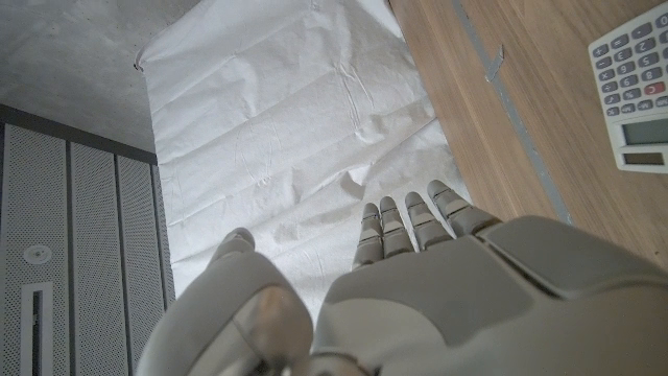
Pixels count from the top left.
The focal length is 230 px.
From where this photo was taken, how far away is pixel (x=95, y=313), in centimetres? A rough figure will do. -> about 104 centimetres
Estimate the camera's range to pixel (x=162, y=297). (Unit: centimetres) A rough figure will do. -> about 131 centimetres
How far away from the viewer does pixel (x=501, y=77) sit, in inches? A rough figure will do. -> about 11 inches
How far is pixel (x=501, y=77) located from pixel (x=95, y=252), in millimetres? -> about 1616 millimetres
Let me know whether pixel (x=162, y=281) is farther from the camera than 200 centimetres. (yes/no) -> no
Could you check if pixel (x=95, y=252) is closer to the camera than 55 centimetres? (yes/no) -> no
